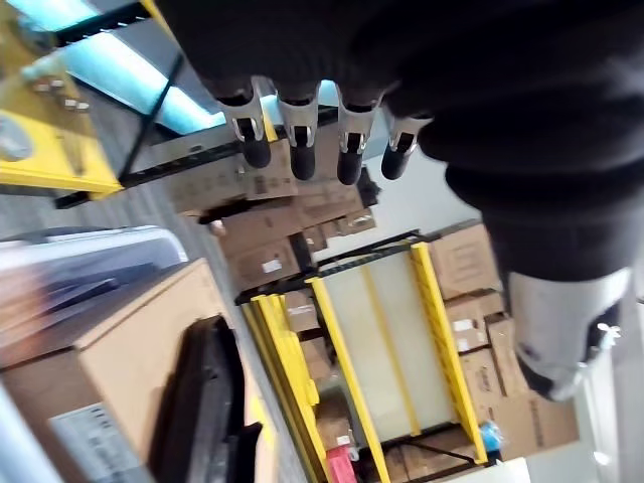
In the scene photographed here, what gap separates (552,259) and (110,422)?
1.071 ft

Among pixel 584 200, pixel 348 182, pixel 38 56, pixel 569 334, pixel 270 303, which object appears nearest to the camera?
pixel 584 200

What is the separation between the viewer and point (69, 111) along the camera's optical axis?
728mm

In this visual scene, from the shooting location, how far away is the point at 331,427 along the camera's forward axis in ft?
6.57

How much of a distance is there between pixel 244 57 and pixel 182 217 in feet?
5.09

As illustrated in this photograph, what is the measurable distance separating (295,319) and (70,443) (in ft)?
5.03

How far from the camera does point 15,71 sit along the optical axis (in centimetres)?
60.1

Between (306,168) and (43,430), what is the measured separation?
29.3 centimetres

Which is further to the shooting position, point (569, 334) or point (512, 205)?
point (569, 334)

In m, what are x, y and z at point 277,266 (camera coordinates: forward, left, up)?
(1.790, 0.298, -0.034)

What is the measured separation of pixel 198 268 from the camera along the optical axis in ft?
1.65

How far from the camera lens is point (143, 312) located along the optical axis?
33.2cm

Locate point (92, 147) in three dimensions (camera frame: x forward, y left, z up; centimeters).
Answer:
(77.4, 58.6, 27.9)

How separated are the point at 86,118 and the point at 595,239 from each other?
102.3 cm

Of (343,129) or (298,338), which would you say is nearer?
(343,129)

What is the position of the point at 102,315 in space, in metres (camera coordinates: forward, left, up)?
(0.311, 0.225, -0.055)

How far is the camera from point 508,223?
0.07 metres

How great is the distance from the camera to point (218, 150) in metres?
0.87

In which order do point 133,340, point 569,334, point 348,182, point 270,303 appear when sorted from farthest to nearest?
1. point 270,303
2. point 133,340
3. point 348,182
4. point 569,334

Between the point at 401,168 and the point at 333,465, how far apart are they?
7.316 feet

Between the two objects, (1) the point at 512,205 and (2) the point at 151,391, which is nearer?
(1) the point at 512,205

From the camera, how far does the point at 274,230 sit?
5.766 feet

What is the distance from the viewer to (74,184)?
71.5 centimetres
